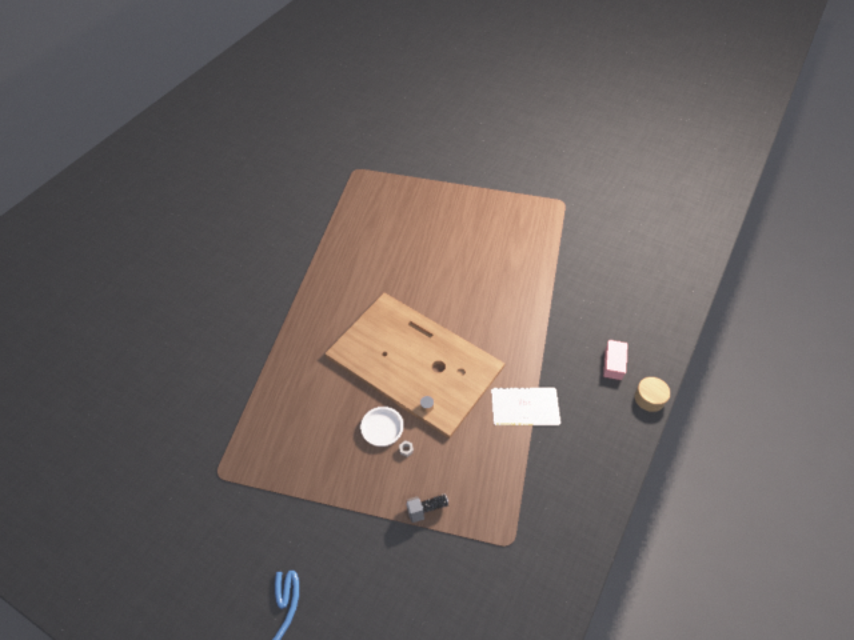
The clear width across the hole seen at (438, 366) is 2.0 cm.
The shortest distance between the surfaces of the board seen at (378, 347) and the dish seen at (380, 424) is 1.2 cm.
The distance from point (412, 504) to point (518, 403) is 20.1 cm.
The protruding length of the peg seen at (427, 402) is 1.3 cm.
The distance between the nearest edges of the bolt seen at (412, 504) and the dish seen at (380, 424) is 7.6 cm.
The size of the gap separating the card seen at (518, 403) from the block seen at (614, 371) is 7.2 cm.
